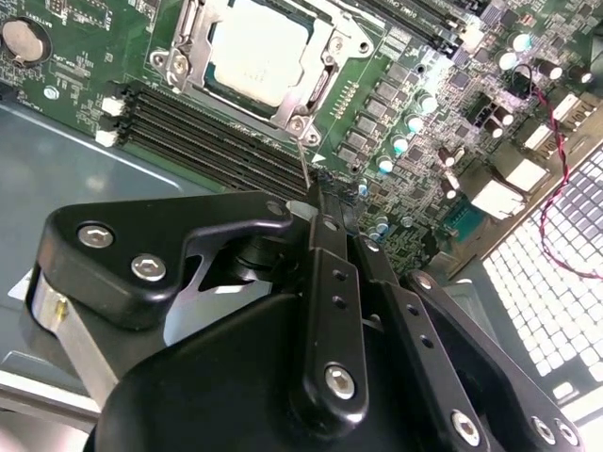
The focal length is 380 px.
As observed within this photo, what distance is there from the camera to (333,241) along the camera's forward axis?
113mm

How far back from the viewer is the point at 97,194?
0.198 meters

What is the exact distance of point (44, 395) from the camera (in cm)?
11.6

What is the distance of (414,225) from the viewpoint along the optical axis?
0.249m

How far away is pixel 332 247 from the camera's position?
0.357 ft

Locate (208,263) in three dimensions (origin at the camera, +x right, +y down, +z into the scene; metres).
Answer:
(-0.024, 0.010, 0.097)

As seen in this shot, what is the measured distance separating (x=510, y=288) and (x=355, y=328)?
14.8cm

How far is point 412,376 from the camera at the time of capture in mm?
73

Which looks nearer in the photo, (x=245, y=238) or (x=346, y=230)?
(x=245, y=238)

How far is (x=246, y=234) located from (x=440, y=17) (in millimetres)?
151

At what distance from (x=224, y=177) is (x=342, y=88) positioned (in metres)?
0.089

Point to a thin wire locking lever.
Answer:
(301, 158)

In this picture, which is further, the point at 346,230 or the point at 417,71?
the point at 417,71

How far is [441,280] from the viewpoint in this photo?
23.8cm

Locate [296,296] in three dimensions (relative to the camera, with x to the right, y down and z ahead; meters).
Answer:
(-0.001, 0.017, 0.088)

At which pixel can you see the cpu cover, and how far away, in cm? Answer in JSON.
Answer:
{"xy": [320, 84], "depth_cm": 19.7}

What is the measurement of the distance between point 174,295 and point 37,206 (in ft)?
0.474

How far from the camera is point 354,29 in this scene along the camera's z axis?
18.4cm

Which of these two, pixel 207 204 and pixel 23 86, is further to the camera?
pixel 23 86
